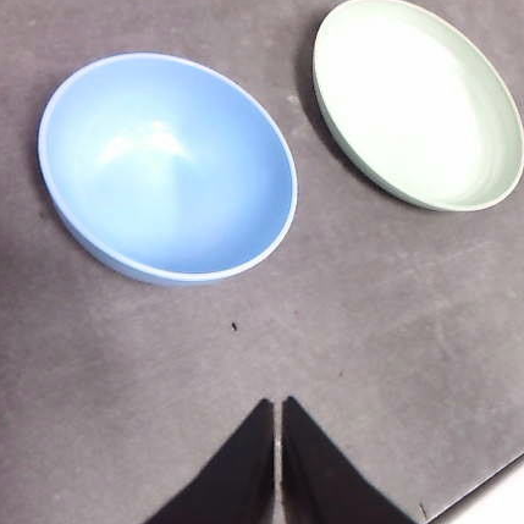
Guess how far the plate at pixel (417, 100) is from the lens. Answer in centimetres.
47.3
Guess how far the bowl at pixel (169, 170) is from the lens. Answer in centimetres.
34.1
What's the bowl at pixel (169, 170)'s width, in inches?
5.5
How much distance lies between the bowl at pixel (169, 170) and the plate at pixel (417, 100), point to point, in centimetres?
24.3
